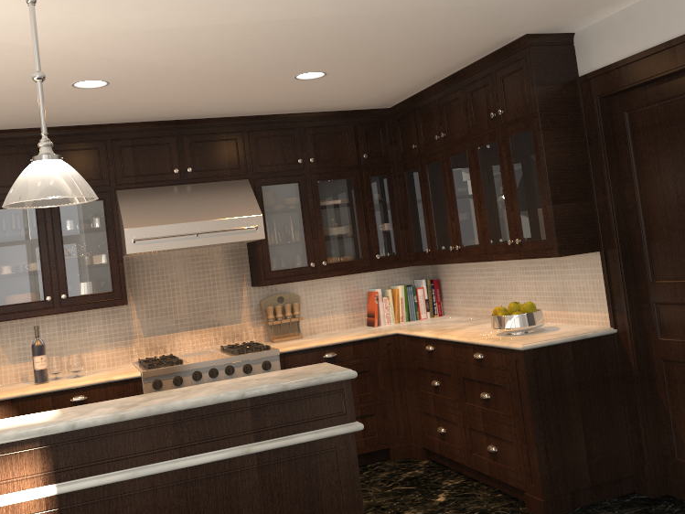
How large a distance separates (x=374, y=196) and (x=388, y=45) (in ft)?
6.70

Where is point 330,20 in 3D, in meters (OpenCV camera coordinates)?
(-0.06, -1.10, 3.71)

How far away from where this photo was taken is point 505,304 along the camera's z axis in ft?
18.4

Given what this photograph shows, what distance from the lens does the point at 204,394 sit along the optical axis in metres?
2.77

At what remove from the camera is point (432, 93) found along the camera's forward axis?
18.4 feet

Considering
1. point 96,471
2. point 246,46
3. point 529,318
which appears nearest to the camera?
point 96,471

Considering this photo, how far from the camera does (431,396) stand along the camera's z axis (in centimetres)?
550

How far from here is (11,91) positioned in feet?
14.3

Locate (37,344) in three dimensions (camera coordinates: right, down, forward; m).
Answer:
(-1.98, 0.56, 5.33)

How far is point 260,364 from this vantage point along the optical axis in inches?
217

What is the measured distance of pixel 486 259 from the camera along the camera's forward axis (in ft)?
17.0

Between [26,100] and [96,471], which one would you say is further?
[26,100]

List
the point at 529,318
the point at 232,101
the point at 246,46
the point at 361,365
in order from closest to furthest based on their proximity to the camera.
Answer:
the point at 246,46, the point at 529,318, the point at 232,101, the point at 361,365

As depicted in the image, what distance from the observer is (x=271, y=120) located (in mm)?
5965

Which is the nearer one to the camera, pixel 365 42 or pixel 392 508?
pixel 365 42

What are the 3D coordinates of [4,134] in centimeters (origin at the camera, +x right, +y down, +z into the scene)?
(-224, -81, 536)

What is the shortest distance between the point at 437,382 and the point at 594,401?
1.20m

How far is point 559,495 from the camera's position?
171 inches

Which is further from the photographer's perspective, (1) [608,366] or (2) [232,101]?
(2) [232,101]

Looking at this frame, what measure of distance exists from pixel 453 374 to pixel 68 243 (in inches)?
106

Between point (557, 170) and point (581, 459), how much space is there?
1.57 metres

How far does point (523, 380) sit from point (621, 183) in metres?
1.21

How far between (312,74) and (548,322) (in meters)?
2.15
